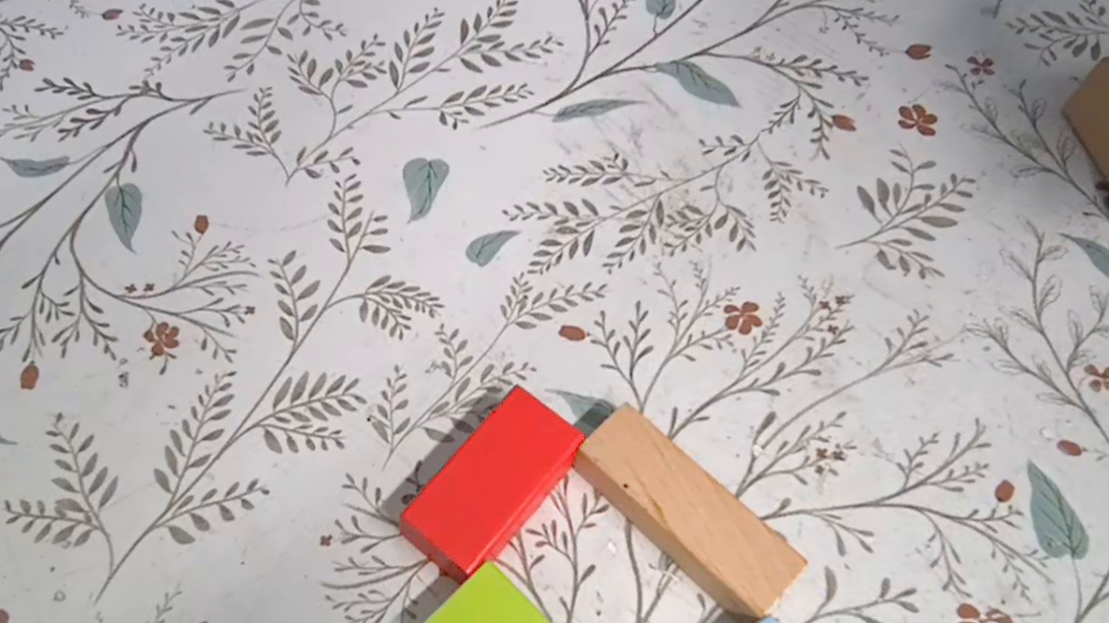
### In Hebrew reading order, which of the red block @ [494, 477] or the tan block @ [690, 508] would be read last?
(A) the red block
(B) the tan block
A

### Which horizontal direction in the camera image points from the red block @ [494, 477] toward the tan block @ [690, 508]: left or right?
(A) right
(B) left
A

